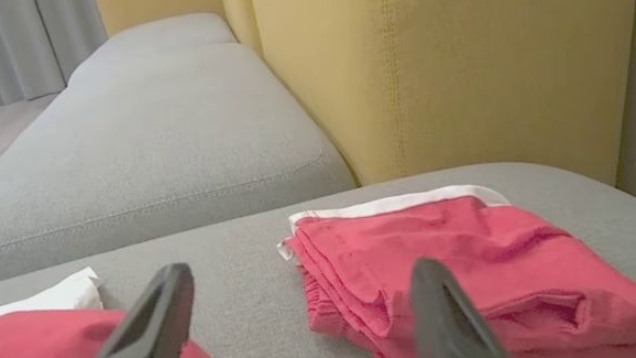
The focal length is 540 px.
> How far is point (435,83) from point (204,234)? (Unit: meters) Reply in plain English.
Straight line: 0.298 meters.
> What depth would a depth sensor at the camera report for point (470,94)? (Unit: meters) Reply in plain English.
About 0.605 meters from the camera.
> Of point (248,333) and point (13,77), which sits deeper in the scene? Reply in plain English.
The farther one is point (13,77).
